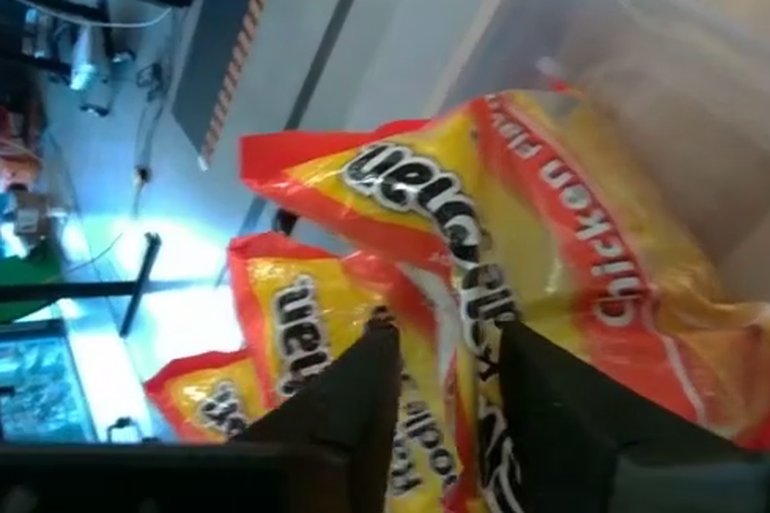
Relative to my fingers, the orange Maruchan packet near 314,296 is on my left.
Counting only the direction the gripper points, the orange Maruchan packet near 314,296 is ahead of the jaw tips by 37mm.
